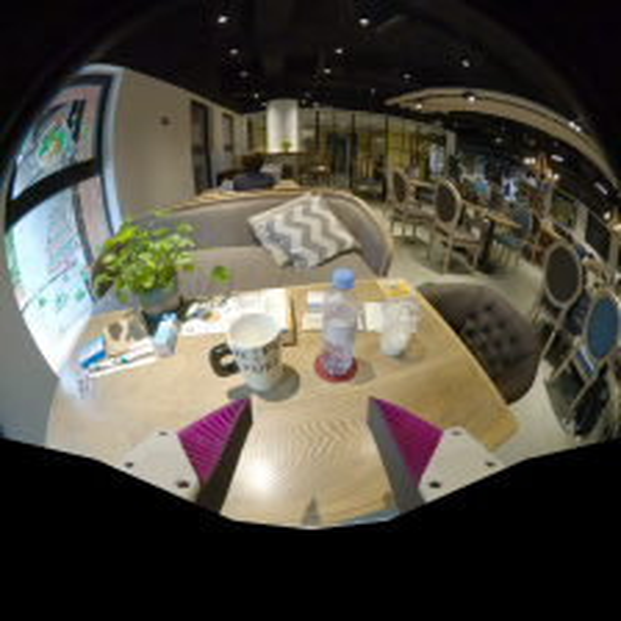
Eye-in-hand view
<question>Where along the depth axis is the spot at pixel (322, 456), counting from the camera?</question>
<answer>Roughly 1.1 feet</answer>
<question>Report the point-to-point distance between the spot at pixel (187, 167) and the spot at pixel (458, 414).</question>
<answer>Roughly 12.1 feet</answer>
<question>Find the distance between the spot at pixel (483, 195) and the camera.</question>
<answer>Roughly 7.8 feet</answer>
